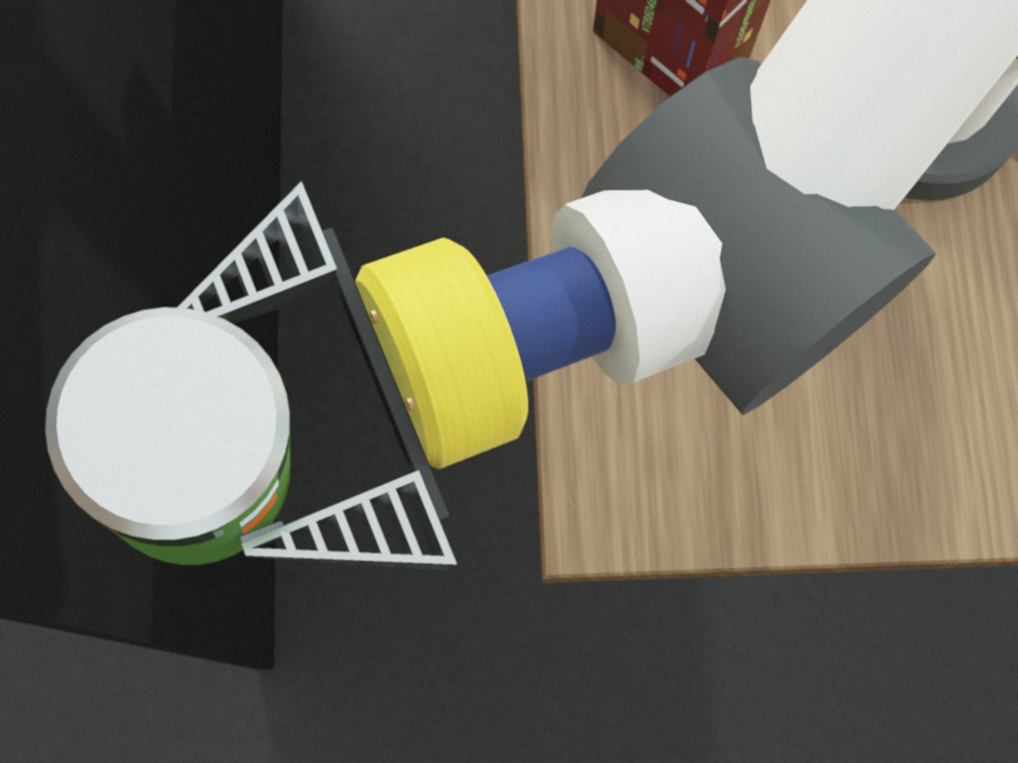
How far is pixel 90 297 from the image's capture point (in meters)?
0.913

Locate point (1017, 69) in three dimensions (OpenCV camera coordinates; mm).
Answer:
(296, -181, 715)

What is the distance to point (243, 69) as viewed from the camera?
5.006 feet

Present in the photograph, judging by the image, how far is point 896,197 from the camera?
1.510 feet

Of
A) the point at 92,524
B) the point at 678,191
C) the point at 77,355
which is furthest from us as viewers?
the point at 92,524

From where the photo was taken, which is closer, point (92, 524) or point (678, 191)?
point (678, 191)

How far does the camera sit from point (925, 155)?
1.470 ft

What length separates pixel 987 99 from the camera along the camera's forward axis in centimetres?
74.7

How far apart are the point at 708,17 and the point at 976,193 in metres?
0.235

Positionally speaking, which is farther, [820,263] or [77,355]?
[820,263]

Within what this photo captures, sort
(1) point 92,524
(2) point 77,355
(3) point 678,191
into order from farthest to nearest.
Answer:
(1) point 92,524, (3) point 678,191, (2) point 77,355

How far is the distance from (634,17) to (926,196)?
22.8 cm

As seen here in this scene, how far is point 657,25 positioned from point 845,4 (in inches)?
14.53

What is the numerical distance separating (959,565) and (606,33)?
42.4cm

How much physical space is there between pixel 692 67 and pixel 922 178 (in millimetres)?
166

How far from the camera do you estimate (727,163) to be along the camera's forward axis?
0.448 meters

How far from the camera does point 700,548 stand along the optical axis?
76.7 centimetres

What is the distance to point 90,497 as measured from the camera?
14.69 inches

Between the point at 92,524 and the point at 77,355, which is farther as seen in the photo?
the point at 92,524

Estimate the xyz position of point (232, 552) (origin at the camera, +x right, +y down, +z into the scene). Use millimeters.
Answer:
(-105, 65, 468)

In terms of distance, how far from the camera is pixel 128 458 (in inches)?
14.86

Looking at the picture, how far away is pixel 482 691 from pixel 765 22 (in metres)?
0.986

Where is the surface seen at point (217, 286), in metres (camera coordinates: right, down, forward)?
(-0.105, -0.034, 0.442)
